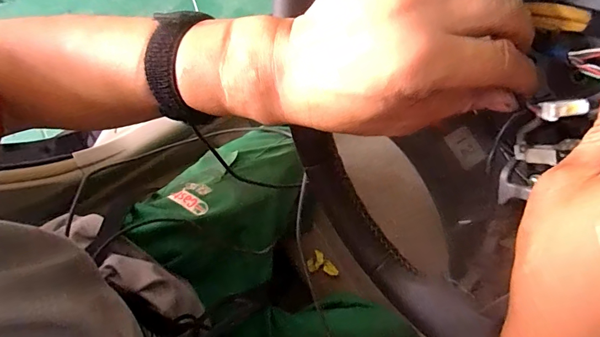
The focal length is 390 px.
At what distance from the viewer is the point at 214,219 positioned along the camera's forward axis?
1.877 feet

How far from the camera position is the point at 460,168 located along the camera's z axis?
30.0cm

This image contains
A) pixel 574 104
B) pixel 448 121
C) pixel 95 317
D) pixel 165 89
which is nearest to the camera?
pixel 574 104

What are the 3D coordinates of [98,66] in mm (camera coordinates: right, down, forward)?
(-127, -64, 249)

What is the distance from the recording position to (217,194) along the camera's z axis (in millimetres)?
585

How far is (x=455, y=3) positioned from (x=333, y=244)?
609 mm

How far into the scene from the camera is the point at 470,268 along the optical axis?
28.2 centimetres

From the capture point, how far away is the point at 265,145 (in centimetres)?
66.7

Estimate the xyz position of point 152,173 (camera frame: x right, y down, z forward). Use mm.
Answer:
(-286, 10, 765)

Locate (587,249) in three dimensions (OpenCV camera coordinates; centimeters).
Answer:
(10.1, 2.8, 13.9)

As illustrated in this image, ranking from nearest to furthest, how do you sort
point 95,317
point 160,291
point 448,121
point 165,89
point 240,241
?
point 165,89 < point 448,121 < point 95,317 < point 160,291 < point 240,241

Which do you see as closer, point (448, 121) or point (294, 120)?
point (294, 120)

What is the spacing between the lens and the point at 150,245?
55.1cm

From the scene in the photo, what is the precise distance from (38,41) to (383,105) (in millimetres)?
226

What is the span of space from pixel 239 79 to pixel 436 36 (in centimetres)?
10.6

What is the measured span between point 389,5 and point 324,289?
61.5 cm

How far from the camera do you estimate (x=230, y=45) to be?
0.733 feet

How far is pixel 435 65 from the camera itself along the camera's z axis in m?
0.172

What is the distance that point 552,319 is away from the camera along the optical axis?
149 millimetres

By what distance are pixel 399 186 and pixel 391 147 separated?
0.084 meters

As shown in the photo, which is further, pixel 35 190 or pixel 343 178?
pixel 35 190

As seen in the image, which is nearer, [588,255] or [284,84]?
[588,255]

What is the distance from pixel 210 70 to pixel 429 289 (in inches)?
8.54
